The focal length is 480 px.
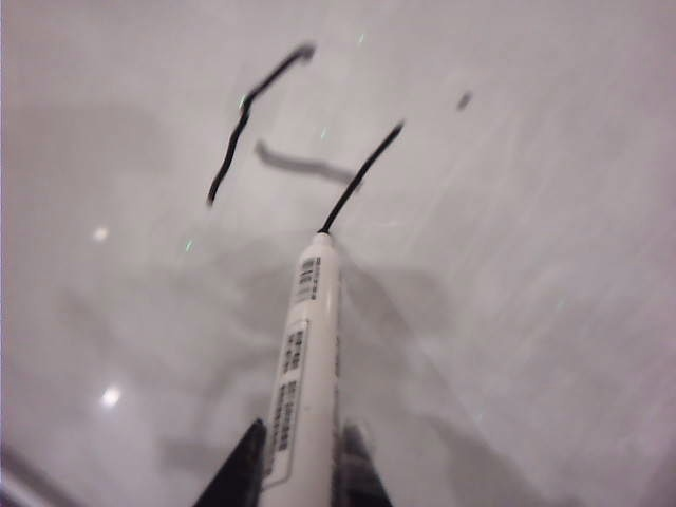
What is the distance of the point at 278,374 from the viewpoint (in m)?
0.11

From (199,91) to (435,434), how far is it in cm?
16.0

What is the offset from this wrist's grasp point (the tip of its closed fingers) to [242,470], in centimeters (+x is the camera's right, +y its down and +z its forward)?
(-0.8, 0.0, -1.4)

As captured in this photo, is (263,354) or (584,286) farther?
(263,354)

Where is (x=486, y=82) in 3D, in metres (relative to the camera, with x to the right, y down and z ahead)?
(0.044, -0.052, 0.149)

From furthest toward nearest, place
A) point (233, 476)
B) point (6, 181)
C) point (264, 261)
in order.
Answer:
1. point (6, 181)
2. point (264, 261)
3. point (233, 476)

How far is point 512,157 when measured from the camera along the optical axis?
15.3cm

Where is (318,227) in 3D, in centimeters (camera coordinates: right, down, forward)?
(-1.0, -0.9, 18.0)

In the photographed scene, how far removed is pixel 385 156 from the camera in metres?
0.17

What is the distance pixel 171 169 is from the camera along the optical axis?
192 mm

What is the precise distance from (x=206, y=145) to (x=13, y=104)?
9.5 cm

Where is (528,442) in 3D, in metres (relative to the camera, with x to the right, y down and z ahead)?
(0.069, 0.071, 0.180)

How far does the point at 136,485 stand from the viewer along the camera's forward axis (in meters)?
0.26

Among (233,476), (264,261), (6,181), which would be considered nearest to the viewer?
(233,476)

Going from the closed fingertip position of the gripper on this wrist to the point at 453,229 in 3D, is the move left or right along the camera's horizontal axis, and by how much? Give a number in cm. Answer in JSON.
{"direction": "right", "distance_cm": 4.7}

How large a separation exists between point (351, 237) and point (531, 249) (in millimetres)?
62

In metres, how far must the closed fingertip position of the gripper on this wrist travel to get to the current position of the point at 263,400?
0.12

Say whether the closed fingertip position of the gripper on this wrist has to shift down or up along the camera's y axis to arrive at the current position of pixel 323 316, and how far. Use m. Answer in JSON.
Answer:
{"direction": "up", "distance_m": 0.021}

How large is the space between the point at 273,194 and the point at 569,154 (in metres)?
0.10

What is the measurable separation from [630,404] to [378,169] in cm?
11.8

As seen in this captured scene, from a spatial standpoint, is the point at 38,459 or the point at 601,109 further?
the point at 38,459

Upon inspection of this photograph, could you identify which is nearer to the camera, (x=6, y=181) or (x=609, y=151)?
(x=609, y=151)

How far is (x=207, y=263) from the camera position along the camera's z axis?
20.0 centimetres

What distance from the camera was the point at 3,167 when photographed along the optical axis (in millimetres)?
219

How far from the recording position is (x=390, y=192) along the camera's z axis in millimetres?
168

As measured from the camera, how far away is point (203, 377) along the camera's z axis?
221mm

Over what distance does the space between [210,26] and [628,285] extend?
0.17m
